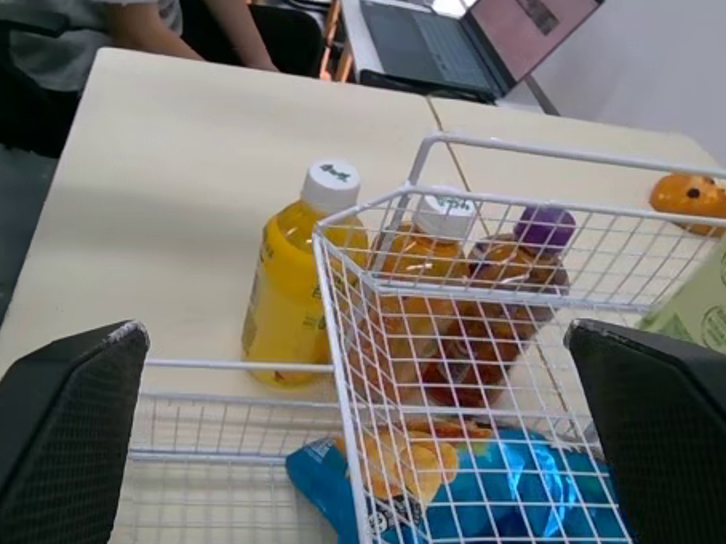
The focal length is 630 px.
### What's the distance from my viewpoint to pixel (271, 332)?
36.5 cm

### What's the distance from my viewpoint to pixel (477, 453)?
27.9 cm

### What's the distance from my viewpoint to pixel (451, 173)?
65.0 cm

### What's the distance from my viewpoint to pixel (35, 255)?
42.6 cm

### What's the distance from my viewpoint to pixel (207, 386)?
38.7 cm

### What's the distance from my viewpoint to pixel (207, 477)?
34.4 cm

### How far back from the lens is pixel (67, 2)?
92.9 cm

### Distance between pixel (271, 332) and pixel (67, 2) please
82.5 cm

